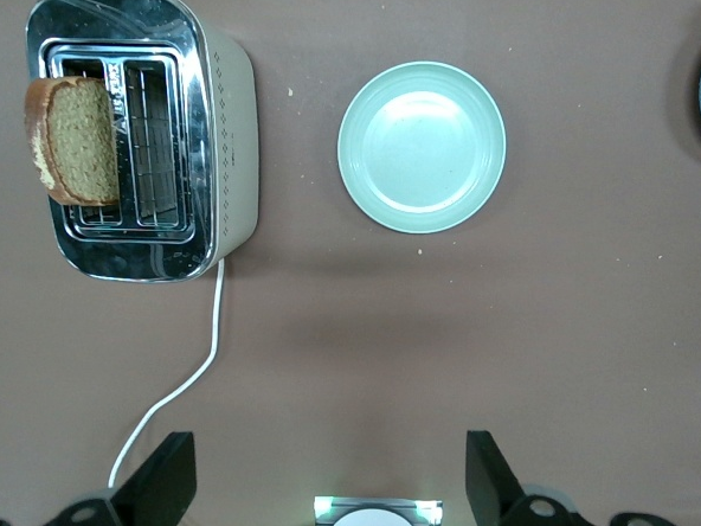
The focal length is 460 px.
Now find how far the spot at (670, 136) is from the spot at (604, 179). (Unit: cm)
9.1
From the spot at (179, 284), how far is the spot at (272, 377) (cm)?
18.2
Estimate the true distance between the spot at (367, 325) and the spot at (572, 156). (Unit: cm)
33.9
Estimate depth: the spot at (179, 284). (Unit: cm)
62.3
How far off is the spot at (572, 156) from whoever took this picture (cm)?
56.1
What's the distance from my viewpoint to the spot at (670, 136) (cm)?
55.1
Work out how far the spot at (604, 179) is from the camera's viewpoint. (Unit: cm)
56.7
